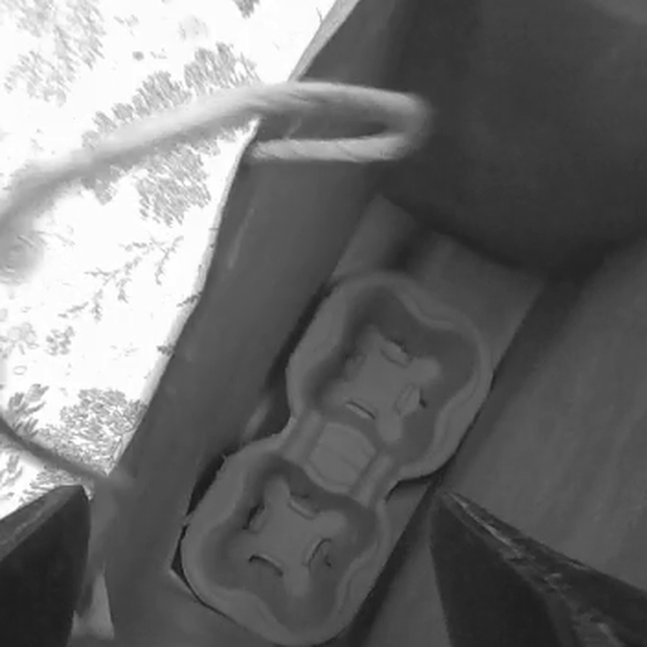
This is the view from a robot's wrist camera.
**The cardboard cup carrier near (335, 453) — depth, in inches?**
roughly 16.0 inches

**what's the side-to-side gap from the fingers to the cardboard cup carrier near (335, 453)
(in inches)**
1.6 inches to the right

